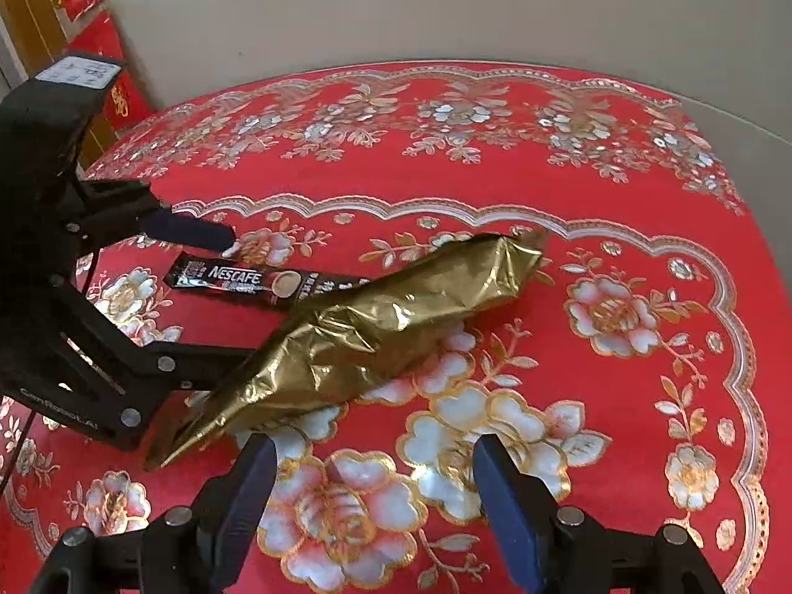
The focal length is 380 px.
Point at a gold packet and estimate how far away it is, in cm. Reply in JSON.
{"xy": [397, 318], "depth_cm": 14.0}
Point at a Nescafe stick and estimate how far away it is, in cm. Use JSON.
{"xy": [242, 280], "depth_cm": 19.2}
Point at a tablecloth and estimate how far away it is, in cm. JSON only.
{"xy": [627, 199], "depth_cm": 18.7}
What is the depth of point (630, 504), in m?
0.11
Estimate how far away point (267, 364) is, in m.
0.14
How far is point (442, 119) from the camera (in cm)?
27.4
